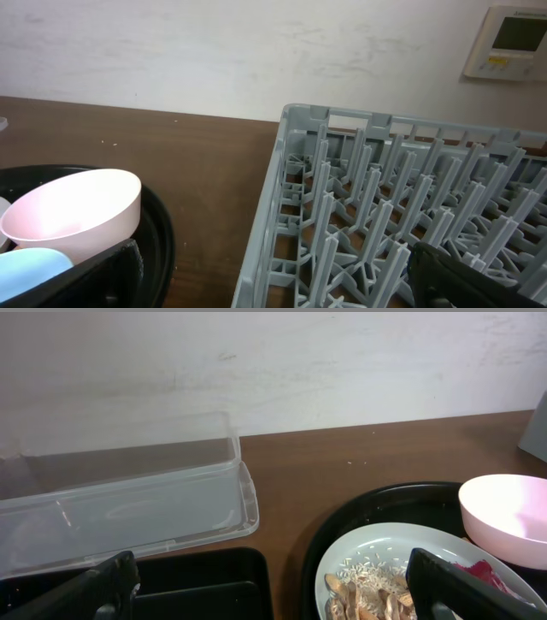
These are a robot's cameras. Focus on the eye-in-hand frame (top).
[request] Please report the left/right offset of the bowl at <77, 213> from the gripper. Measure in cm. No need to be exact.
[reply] left by 23 cm
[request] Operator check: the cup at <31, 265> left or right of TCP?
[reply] left
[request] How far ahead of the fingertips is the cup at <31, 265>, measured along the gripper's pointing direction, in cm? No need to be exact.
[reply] about 6 cm
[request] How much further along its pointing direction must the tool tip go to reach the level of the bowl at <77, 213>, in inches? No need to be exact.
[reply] about 8 in
